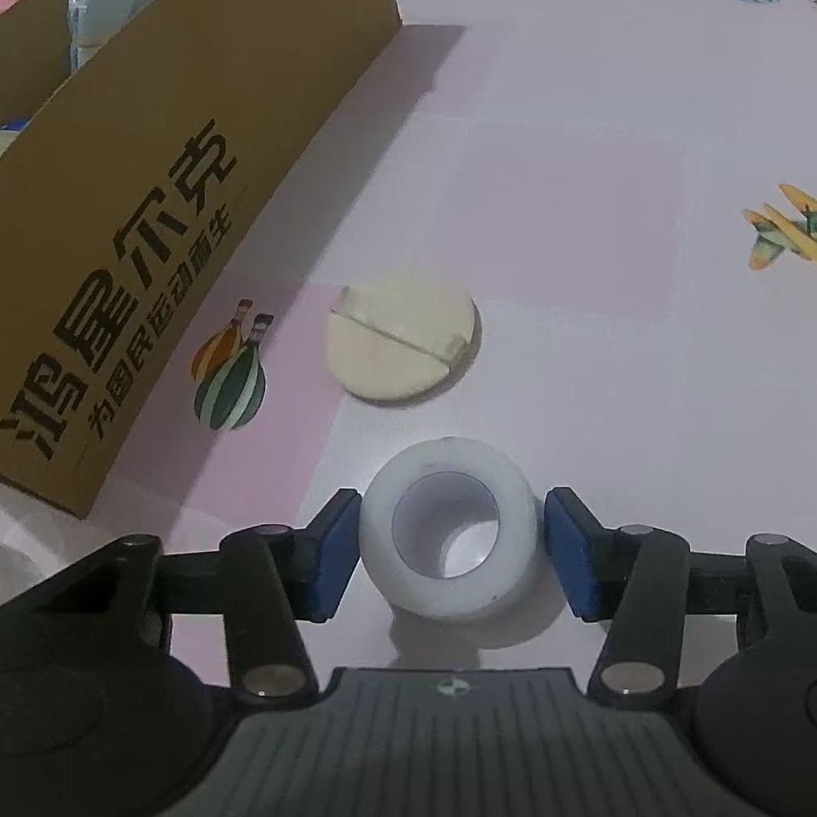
The cardboard box @ column 26, row 340 lands on which side, right or left, if the image is flipped side-to-side?
right
If the cardboard box @ column 26, row 340 were slid sideways to the nearer side edge of the photo, which edge would it reach, right or left?
left
